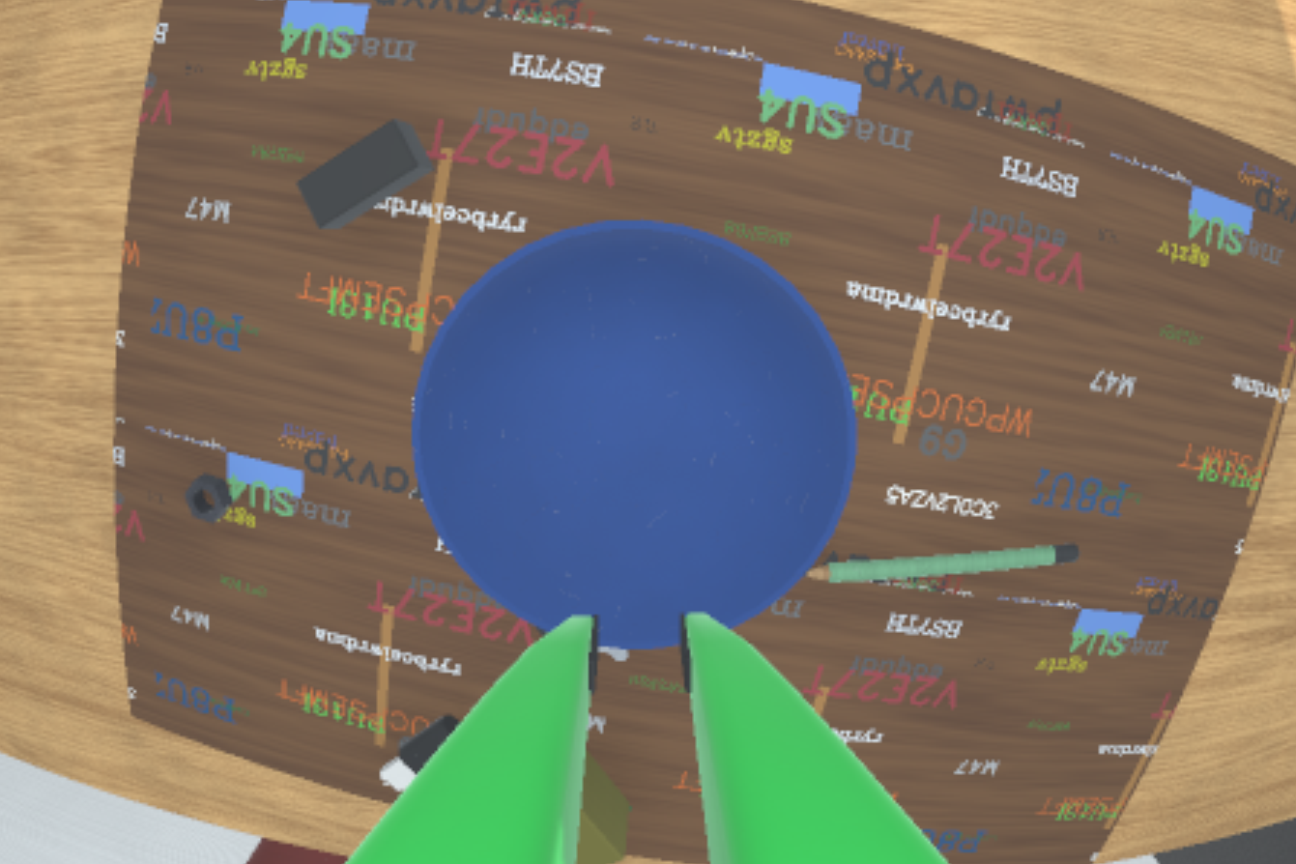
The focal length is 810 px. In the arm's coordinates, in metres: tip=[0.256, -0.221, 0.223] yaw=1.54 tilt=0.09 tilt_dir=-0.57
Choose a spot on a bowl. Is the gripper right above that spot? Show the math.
Bowl: at (633, 430)
Going straight down, the gripper lands at: (656, 388)
Error right in the image: about -0.009 m
Error up in the image: about -0.017 m
Image right, in the arm's axes = (cos(yaw), sin(yaw)) = (cos(1.54), sin(1.54)) = (0.031, 1.000)
Image up, in the arm's axes = (-sin(yaw), cos(yaw)) = (-1.000, 0.031)
Move = error right * image right + error up * image up = -0.009 * (0.031, 1.000) + (-0.017) * (-1.000, 0.031) = (0.017, -0.010) m
Target = tip + move = (0.256, -0.221) + (0.017, -0.010) = (0.273, -0.231) m
Distance to move = sqrt(0.017^2 + (-0.010)^2) = 0.01972 m
Lined up (within 0.02 m)? 0.01972 < 0.02, so yes
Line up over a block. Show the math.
Block: at (363, 175)
Going straight down, the gripper lands at: (656, 388)
Error right in the image: about -0.110 m
Error up in the image: about 0.088 m
Image right, in the arm's axes = (cos(yaw), sin(yaw)) = (cos(1.54), sin(1.54)) = (0.031, 1.000)
Image up, in the arm's axes = (-sin(yaw), cos(yaw)) = (-1.000, 0.031)
Move = error right * image right + error up * image up = -0.110 * (0.031, 1.000) + 0.088 * (-1.000, 0.031) = (-0.091, -0.107) m
Target = tip + move = (0.256, -0.221) + (-0.091, -0.107) = (0.165, -0.328) m
Distance to move = sqrt((-0.091)^2 + (-0.107)^2) = 0.140 m
Lined up already (within 0.02 m)? 0.140 >= 0.02, so no
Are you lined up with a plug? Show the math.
Plug: at (418, 752)
Going straight down, the gripper lands at: (656, 388)
Error right in the image: about -0.115 m
Error up in the image: about -0.176 m
Image right, in the arm's axes = (cos(yaw), sin(yaw)) = (cos(1.54), sin(1.54)) = (0.031, 1.000)
Image up, in the arm's axes = (-sin(yaw), cos(yaw)) = (-1.000, 0.031)
Move = error right * image right + error up * image up = -0.115 * (0.031, 1.000) + (-0.176) * (-1.000, 0.031) = (0.172, -0.120) m
Target = tip + move = (0.256, -0.221) + (0.172, -0.120) = (0.428, -0.341) m
Distance to move = sqrt(0.172^2 + (-0.120)^2) = 0.210 m
Lined up (within 0.02 m)? 0.210 >= 0.02, so no
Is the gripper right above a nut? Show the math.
Nut: at (201, 503)
Going straight down, the gripper lands at: (656, 388)
Error right in the image: about -0.213 m
Error up in the image: about -0.055 m
Image right, in the arm's axes = (cos(yaw), sin(yaw)) = (cos(1.54), sin(1.54)) = (0.031, 1.000)
Image up, in the arm's axes = (-sin(yaw), cos(yaw)) = (-1.000, 0.031)
Move = error right * image right + error up * image up = -0.213 * (0.031, 1.000) + (-0.055) * (-1.000, 0.031) = (0.048, -0.215) m
Target = tip + move = (0.256, -0.221) + (0.048, -0.215) = (0.304, -0.436) m
Distance to move = sqrt(0.048^2 + (-0.215)^2) = 0.220 m
Lined up (within 0.02 m)? 0.220 >= 0.02, so no
